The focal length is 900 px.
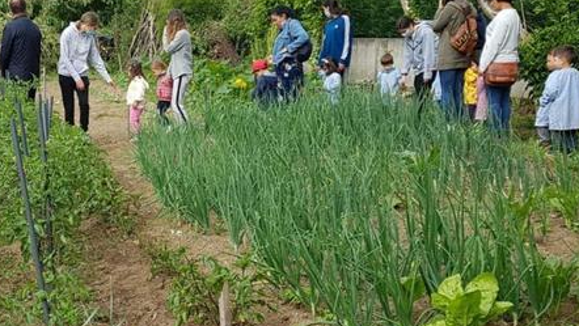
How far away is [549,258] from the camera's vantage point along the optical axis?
364 cm

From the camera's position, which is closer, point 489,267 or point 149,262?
point 489,267

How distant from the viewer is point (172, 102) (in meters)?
8.77

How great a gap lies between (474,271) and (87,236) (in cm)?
279

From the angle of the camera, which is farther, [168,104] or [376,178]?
[168,104]

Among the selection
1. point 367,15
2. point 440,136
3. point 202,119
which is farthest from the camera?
point 367,15

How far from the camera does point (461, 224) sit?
348cm

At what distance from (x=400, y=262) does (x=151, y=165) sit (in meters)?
2.73

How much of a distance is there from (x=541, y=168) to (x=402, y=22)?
15.9 feet

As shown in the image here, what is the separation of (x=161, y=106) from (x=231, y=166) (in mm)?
4723

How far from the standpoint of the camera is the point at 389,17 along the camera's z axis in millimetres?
12700

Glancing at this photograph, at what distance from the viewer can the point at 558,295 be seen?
343cm

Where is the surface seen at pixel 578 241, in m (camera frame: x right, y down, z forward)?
(1.31, 0.36, 4.32)

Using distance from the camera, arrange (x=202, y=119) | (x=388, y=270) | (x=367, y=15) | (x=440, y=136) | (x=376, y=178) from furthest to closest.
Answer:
(x=367, y=15) → (x=202, y=119) → (x=440, y=136) → (x=376, y=178) → (x=388, y=270)

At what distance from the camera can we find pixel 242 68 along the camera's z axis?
46.2 ft

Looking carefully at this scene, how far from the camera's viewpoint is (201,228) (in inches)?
194

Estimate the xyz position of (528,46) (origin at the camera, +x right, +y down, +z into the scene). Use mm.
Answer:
(2137, -1048, 8503)

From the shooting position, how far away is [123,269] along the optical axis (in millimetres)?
4798

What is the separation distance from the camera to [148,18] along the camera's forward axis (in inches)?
682

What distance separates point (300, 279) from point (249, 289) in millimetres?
390

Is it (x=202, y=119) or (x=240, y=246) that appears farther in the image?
(x=202, y=119)

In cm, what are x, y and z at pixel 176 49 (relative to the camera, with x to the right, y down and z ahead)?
(-105, -106, 834)

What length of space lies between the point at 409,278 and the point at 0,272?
2.46 m
